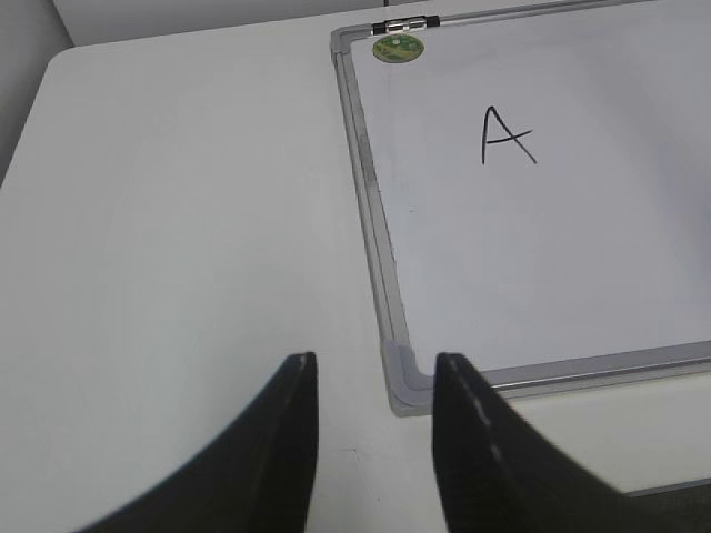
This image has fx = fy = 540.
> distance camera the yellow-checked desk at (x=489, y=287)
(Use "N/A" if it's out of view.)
N/A
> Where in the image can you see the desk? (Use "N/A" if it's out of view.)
(x=177, y=223)
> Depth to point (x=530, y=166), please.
47.3 centimeters
